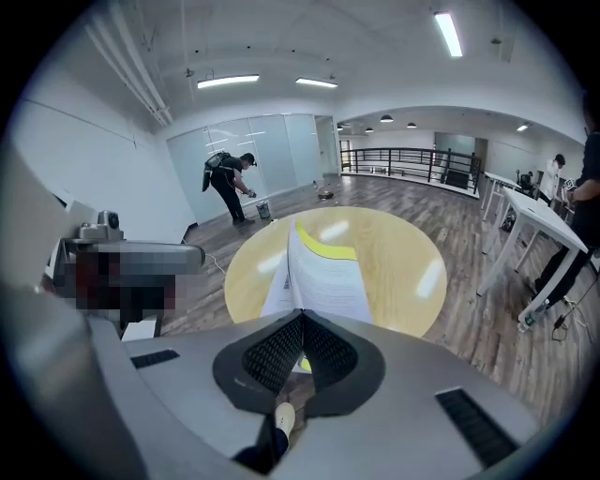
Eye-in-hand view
**What's the camera depth reading for the spot at [231, 307]?**
Roughly 0.9 feet.

**how far past the spot at [398, 194] is the spot at [256, 144], depth-wise**
Roughly 2.4 feet.

**So how far away from us is the spot at [210, 263] in this picture?**
Roughly 5.7 feet.

**How far is the spot at [283, 196] from where the picture was taken?**
Roughly 13.1 feet.

